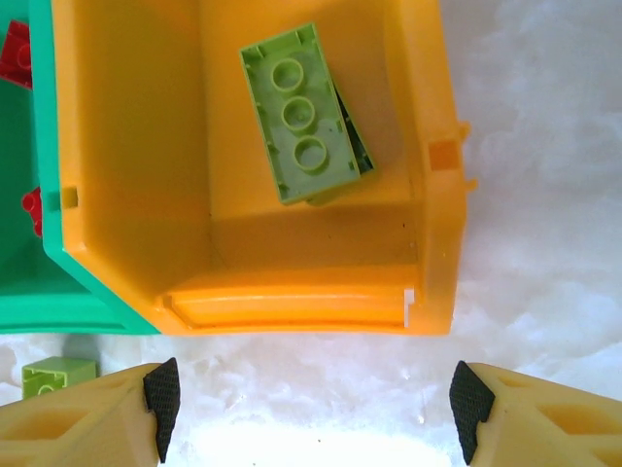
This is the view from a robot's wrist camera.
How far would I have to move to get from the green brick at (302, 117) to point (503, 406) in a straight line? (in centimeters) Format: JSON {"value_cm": 11.7}
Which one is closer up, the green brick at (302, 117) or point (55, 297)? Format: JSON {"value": "green brick at (302, 117)"}
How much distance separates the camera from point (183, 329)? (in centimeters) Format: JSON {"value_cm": 16.0}
